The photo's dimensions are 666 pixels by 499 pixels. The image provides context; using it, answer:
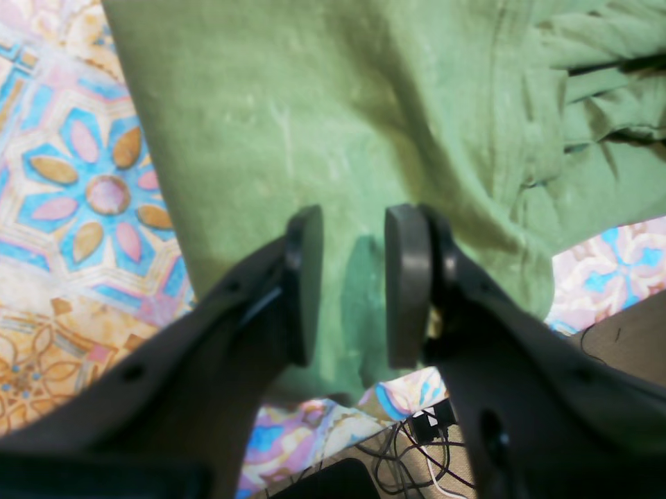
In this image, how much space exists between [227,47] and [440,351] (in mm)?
142

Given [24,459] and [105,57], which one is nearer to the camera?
[24,459]

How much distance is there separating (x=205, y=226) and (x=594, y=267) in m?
0.215

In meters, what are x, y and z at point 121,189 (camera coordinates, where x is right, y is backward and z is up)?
(-0.093, -0.175, 0.027)

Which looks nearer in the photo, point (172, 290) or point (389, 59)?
point (389, 59)

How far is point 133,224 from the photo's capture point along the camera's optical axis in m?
0.177

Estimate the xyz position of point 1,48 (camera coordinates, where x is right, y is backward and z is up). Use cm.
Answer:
(-13.8, -16.9, 8.5)

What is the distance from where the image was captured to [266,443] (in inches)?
7.22

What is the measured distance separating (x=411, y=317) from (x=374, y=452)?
1.012 m

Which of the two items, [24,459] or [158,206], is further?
[158,206]

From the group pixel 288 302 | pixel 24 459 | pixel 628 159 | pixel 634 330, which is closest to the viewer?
pixel 24 459

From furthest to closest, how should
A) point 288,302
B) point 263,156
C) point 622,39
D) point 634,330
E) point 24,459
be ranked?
1. point 634,330
2. point 622,39
3. point 263,156
4. point 288,302
5. point 24,459

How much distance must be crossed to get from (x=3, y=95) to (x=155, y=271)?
0.095m

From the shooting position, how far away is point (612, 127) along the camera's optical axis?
0.186 metres

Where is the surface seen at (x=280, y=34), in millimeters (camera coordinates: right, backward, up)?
(-21, -160, 90)

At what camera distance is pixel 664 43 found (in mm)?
173

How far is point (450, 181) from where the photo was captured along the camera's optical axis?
161 mm

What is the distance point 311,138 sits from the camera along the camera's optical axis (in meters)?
0.157

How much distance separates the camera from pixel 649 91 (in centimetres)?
18.8

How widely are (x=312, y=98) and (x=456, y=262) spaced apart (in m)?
0.106

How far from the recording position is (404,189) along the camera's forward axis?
0.169m

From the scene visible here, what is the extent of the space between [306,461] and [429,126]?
16.8cm

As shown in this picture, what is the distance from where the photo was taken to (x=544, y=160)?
176 mm
